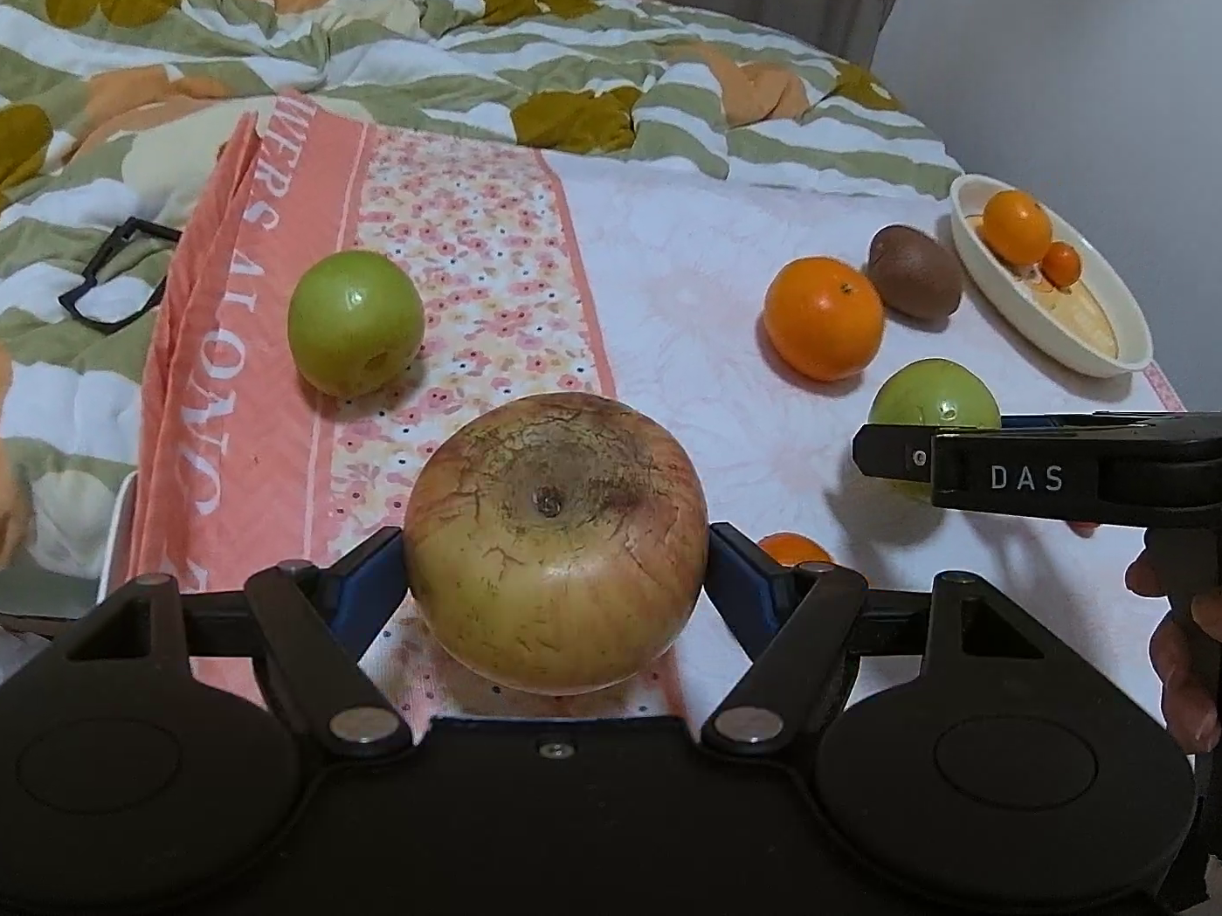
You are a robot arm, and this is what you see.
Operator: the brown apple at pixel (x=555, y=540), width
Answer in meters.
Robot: 0.06 meters
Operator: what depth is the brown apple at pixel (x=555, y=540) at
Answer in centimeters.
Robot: 12 centimeters
